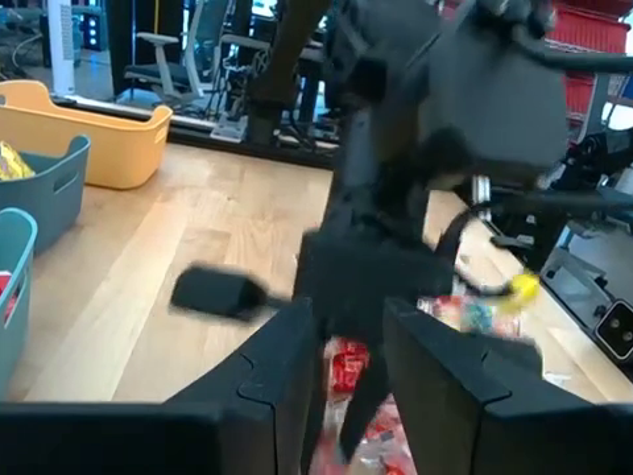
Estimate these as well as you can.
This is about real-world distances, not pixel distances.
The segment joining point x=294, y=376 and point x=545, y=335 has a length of 416 millimetres.
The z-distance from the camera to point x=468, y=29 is 160 millimetres.
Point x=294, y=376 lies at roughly 73 millimetres from the camera.
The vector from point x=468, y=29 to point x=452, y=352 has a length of 134 millimetres.
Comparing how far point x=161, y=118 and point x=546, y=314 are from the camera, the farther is point x=161, y=118.
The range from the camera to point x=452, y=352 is 74 millimetres.
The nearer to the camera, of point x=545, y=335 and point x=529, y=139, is point x=529, y=139.
